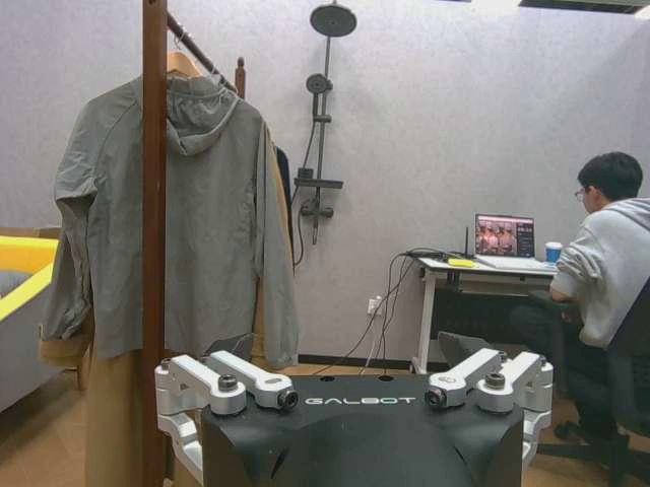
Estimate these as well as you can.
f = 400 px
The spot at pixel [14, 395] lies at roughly 1.60 m from the camera.
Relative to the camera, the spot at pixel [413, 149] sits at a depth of 2.35 m.
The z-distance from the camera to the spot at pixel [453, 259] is 2.08 m.
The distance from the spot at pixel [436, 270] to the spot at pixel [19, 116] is 2.51 m.
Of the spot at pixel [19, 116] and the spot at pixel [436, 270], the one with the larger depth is the spot at pixel [19, 116].
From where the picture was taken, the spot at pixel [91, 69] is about 2.30 m away.
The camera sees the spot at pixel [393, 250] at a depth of 2.42 m.
